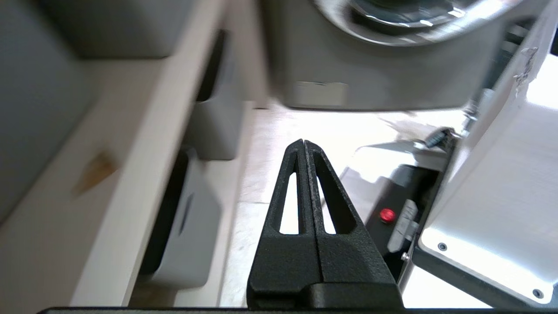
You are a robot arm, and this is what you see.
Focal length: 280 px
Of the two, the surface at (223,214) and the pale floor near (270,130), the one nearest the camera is the surface at (223,214).
